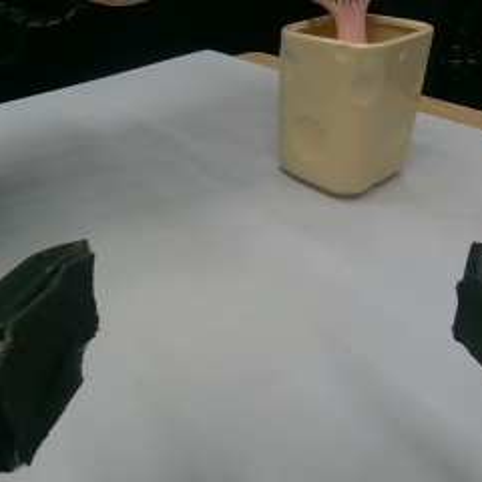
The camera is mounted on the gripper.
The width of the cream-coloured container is 10 cm.
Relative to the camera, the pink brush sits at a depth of 30 cm.
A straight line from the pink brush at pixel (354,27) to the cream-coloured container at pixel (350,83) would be 6 cm long.
